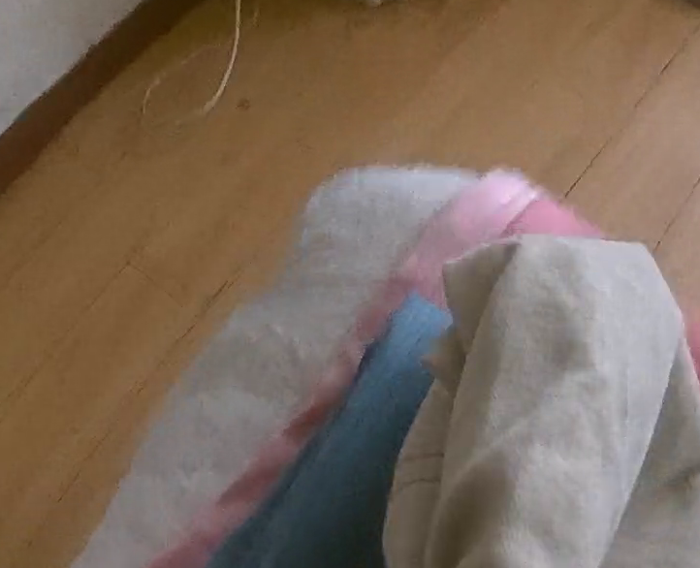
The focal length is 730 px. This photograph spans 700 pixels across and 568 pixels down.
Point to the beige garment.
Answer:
(558, 386)

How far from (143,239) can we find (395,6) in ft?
1.682

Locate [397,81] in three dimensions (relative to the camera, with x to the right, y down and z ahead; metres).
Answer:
(0.059, -0.288, 1.006)

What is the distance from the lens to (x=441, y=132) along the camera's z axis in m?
0.966

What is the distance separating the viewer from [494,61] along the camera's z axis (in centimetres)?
101.8

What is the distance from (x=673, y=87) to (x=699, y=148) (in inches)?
4.53

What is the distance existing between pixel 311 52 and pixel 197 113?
186mm

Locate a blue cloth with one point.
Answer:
[345,483]

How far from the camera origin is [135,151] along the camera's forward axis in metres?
0.983

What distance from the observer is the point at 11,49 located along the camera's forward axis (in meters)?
0.841

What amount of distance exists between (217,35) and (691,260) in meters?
0.757

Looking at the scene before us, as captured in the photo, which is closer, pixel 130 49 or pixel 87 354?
pixel 87 354

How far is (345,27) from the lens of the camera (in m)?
1.056

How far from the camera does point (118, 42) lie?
100.2 cm

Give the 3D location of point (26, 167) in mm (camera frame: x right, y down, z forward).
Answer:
(-475, -188, 990)

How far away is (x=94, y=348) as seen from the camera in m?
0.860

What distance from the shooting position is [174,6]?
1.045 metres
